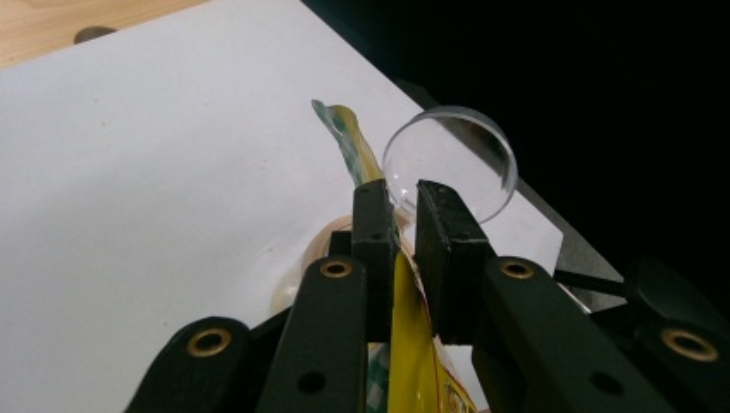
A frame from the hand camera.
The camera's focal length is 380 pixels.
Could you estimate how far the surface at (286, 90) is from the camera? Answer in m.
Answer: 0.399
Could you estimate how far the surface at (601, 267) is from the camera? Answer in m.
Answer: 1.421
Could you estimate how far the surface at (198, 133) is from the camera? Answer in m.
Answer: 0.329
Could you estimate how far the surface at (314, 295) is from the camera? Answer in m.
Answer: 0.067
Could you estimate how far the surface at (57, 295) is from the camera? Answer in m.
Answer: 0.233
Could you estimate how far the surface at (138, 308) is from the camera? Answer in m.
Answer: 0.248
